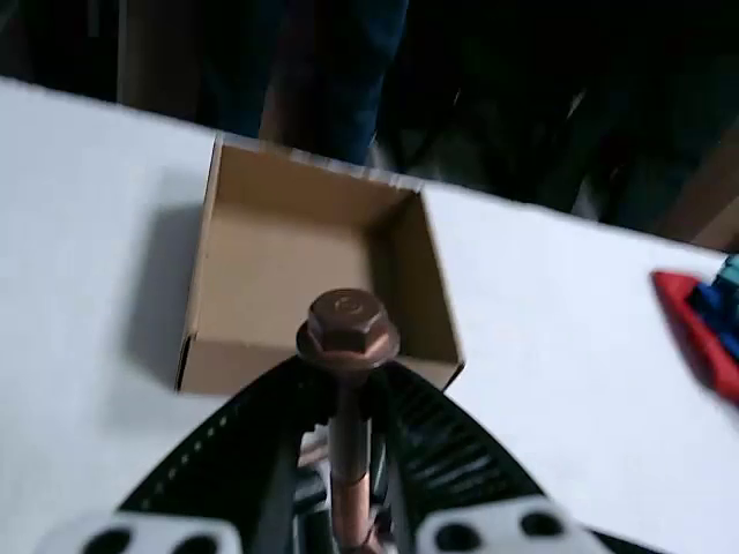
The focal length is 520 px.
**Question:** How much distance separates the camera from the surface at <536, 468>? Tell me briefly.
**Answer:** The distance between the lens and the surface at <536, 468> is 34.2 cm.

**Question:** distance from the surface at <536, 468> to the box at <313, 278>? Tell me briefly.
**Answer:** The distance from the surface at <536, 468> to the box at <313, 278> is 20.2 cm.

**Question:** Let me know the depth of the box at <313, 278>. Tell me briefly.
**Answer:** From the lens, the box at <313, 278> is about 39.2 cm away.

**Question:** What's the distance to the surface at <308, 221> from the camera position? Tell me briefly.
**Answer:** From the lens, the surface at <308, 221> is about 42.5 cm away.

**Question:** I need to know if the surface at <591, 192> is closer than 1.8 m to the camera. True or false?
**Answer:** False.

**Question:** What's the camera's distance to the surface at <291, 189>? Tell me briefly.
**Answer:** The depth of the surface at <291, 189> is 40.7 cm.

